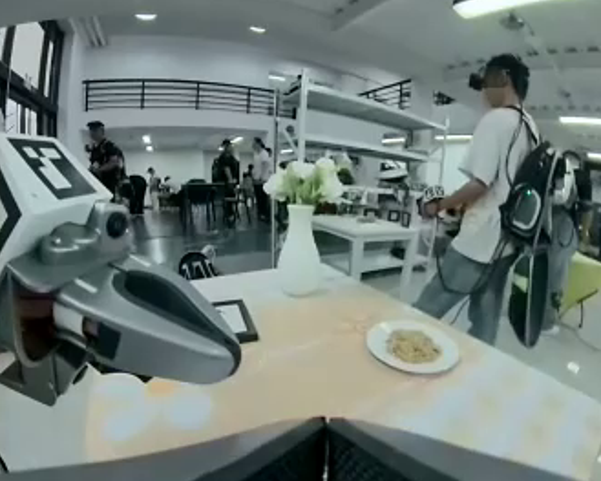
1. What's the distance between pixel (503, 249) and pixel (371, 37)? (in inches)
roughly 127.4 inches
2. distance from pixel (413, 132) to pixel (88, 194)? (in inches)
Best guess: 152.6 inches.
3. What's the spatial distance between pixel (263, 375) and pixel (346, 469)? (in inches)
Roughly 11.8 inches.
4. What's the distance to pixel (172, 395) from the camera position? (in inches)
The depth is 11.8 inches.
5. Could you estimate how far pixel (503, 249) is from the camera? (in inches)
I'd say 34.4 inches.
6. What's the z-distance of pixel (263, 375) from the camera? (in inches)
Around 13.7 inches.
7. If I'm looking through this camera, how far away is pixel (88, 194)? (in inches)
Looks like 6.2 inches.
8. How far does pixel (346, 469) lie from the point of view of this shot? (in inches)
3.0 inches from the camera.
